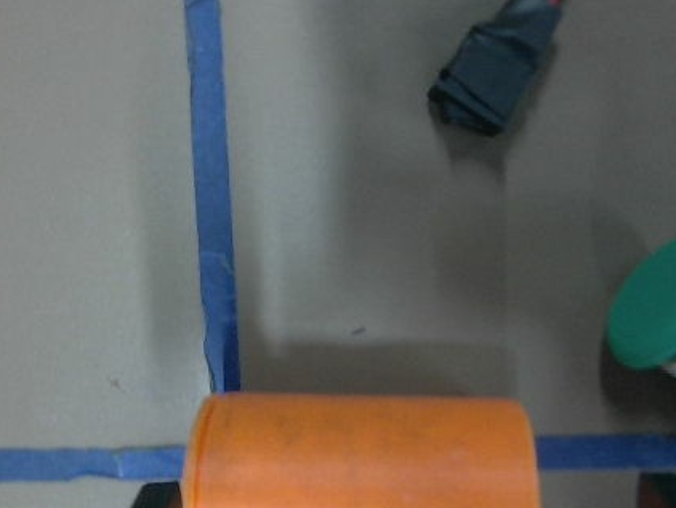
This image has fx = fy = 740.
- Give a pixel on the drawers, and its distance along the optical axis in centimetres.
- This photo doesn't show any drawers.
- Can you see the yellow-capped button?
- no
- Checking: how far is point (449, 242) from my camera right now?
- 20.6 centimeters
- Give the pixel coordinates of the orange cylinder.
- (362, 492)
